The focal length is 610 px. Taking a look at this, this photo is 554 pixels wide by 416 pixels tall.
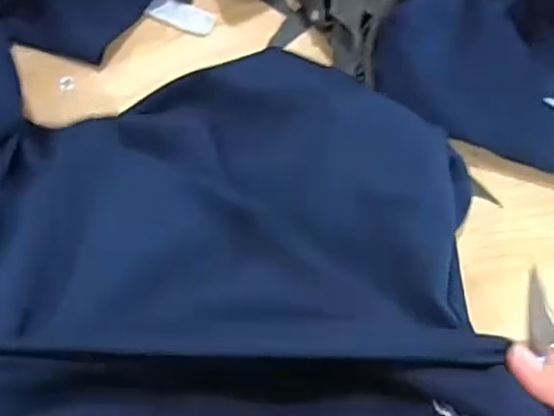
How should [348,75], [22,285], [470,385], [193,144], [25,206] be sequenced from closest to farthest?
[470,385]
[22,285]
[25,206]
[193,144]
[348,75]

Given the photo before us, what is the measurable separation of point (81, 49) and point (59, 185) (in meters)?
0.147

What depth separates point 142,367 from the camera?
0.301 m

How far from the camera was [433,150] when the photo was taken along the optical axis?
1.323 ft

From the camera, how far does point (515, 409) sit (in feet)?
0.901

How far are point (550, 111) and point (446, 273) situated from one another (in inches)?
6.30

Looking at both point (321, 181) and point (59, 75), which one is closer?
point (321, 181)

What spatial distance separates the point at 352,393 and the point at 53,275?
0.564 ft

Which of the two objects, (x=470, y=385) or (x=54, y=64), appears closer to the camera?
(x=470, y=385)

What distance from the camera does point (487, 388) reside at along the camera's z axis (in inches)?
11.17

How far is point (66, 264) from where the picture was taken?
338mm

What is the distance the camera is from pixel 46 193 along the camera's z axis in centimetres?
38.2

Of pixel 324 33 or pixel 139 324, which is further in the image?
pixel 324 33

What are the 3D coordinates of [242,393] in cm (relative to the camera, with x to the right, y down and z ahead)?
(-1.8, 9.5, 30.9)

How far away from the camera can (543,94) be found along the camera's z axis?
0.436m

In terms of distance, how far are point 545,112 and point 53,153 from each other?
1.125 ft

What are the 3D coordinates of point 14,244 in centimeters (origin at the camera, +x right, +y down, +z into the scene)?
(-15.1, 2.1, 34.9)

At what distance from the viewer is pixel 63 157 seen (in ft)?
1.333

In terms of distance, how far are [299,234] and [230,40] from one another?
0.677 ft

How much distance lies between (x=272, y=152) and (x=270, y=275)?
0.324ft

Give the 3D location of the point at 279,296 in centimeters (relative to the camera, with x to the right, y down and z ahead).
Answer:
(0.1, 4.9, 33.6)

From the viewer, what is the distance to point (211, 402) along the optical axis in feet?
1.006

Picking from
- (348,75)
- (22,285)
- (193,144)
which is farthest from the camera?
(348,75)
